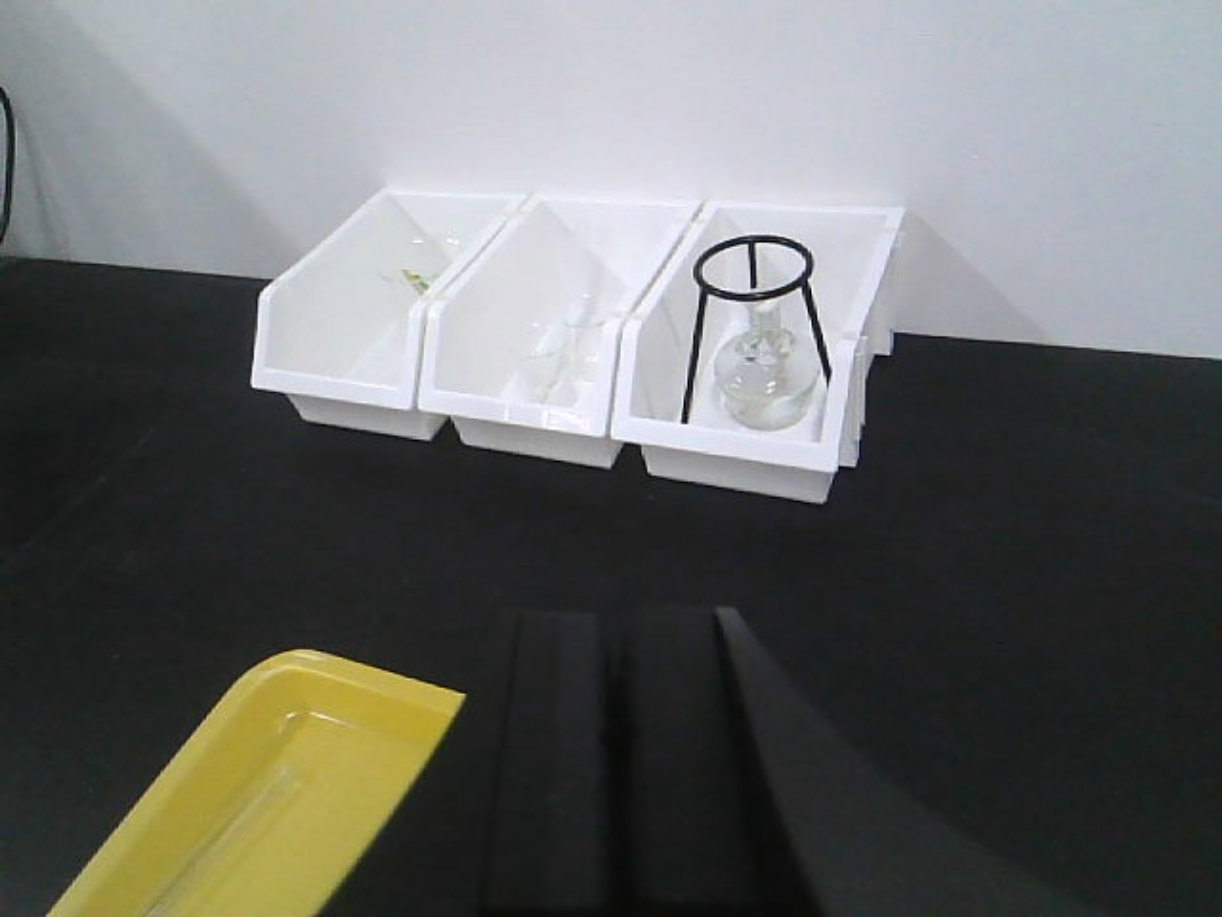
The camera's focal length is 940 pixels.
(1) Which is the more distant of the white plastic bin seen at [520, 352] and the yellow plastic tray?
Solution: the white plastic bin
